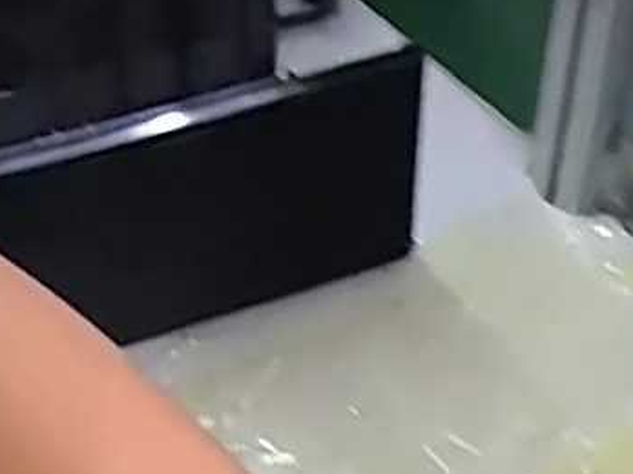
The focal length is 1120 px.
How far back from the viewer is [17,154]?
47.1cm

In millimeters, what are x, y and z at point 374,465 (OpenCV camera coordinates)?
(27, 106, 527)

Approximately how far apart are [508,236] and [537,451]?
136 mm

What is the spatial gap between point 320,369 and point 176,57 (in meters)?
0.257

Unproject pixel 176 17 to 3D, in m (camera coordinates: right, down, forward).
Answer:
(-0.088, -0.139, 0.696)

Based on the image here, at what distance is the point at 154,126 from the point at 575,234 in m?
0.257

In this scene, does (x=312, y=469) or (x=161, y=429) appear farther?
(x=312, y=469)

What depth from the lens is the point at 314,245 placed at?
0.581 m

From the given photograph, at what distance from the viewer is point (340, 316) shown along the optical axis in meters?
0.591

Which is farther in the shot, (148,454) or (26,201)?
(26,201)

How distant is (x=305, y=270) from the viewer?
0.587 meters

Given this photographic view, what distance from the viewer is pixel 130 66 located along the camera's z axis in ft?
2.324

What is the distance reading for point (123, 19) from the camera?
0.679m

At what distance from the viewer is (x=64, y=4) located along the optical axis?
0.646m

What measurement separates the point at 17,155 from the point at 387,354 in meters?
0.217

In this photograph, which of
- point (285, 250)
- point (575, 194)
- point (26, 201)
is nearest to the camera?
point (26, 201)

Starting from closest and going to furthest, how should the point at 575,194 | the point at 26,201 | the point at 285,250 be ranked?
the point at 26,201, the point at 285,250, the point at 575,194

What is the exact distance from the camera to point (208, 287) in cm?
56.4

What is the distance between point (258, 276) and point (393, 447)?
0.363 feet

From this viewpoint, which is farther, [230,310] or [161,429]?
[230,310]

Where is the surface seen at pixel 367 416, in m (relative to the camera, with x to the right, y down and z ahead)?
(0.024, 0.087, 0.548)

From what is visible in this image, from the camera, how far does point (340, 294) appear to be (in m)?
0.597

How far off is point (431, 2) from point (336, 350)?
0.364 meters
